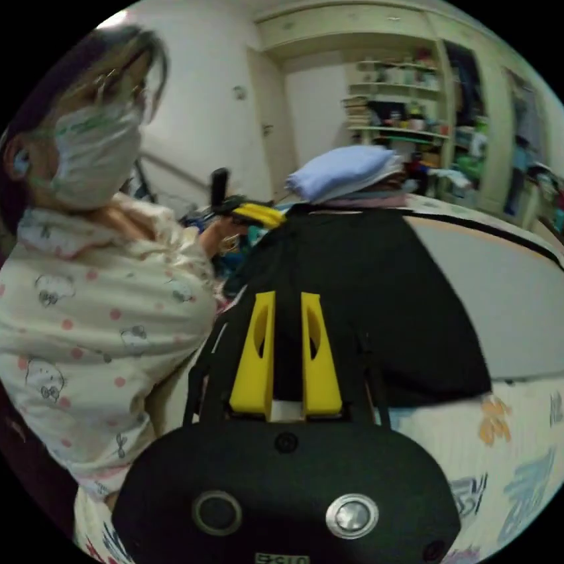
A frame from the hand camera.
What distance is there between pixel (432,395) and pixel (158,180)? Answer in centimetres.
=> 228.1 centimetres
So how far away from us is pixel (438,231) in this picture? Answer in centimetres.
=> 55.2 centimetres
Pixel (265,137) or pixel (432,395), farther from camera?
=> pixel (265,137)
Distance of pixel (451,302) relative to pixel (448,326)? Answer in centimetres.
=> 7.5 centimetres
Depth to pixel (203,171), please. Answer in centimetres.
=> 191.6 centimetres
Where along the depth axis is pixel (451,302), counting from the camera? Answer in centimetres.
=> 30.7 centimetres
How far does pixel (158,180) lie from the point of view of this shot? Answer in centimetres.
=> 148.5 centimetres
